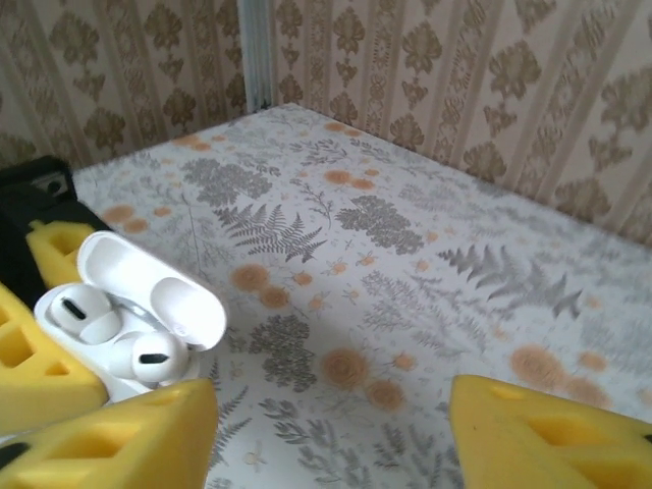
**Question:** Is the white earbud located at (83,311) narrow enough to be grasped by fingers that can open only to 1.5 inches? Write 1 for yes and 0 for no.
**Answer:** 1

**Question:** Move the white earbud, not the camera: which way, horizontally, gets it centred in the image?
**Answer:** Right.

